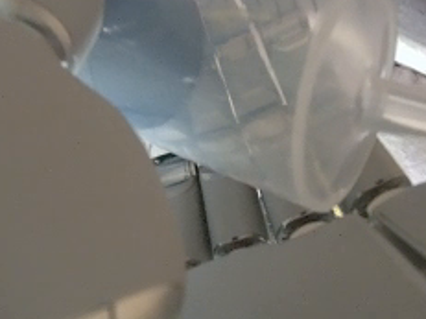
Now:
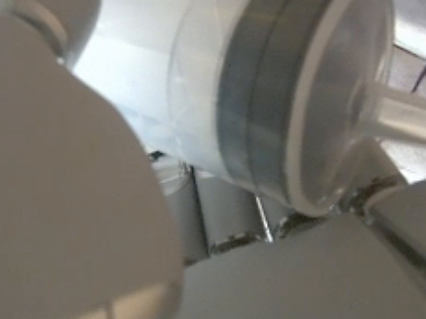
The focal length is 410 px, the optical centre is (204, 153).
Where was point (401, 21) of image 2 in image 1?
hidden
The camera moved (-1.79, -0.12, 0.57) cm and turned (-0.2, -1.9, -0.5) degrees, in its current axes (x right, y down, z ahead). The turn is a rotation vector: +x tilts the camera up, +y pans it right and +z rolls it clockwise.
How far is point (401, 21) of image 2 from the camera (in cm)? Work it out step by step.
Match in image 1: hidden, so can't triangulate
Depth ~ 46.4 cm
